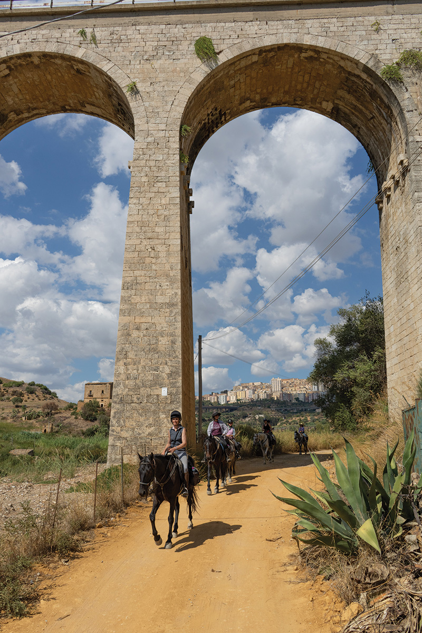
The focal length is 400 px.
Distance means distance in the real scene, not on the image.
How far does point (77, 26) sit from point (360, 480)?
16.6m

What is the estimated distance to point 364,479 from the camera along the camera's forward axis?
15.6 ft

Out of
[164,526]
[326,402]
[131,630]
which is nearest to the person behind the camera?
[131,630]

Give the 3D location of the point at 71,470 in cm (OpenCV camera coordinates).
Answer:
(-362, 399, 1041)

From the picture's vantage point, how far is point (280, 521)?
712 centimetres

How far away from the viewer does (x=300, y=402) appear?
245ft

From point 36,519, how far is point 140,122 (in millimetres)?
12002

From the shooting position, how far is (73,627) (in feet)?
13.3

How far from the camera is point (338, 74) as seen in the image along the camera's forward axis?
1409cm

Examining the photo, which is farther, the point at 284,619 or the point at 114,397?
the point at 114,397

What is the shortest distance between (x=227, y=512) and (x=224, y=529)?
3.34ft

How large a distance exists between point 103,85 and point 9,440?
787 inches

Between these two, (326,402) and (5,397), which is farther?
(5,397)

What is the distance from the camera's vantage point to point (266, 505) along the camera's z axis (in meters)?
8.16

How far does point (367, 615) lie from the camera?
3.30 metres

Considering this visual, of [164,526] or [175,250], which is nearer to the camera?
[164,526]

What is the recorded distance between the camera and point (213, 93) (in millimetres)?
14633

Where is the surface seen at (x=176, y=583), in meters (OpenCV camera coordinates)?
(-0.41, 3.21, 4.82)

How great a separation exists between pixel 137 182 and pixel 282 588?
467 inches

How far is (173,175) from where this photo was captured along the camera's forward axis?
43.2ft

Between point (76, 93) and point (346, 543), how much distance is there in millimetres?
17189

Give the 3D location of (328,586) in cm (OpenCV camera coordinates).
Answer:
(125, 288, 427)

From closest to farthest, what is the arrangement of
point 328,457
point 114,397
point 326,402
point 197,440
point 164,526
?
point 164,526, point 114,397, point 328,457, point 197,440, point 326,402
